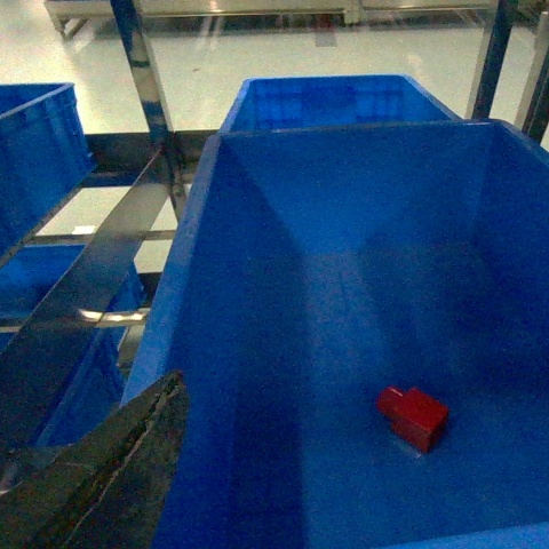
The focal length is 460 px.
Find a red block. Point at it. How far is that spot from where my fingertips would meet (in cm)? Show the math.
Where the fingertips would meet: pixel (374, 388), depth ≈ 10.1 cm
Red block: pixel (415, 415), depth ≈ 37.5 cm
Forward = object depth − fingertip depth = 37.5 − 10.1 = 27.4 cm
Right of the fingertips ≈ 5.8 cm
Down from the fingertips ≈ 8.4 cm
Straight-line distance = √(forward² + right² + down²) = √(27.4² + 5.8² + 8.4²) = 29.2 cm
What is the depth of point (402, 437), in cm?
39.4
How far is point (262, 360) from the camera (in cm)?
47.4
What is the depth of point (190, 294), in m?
0.305
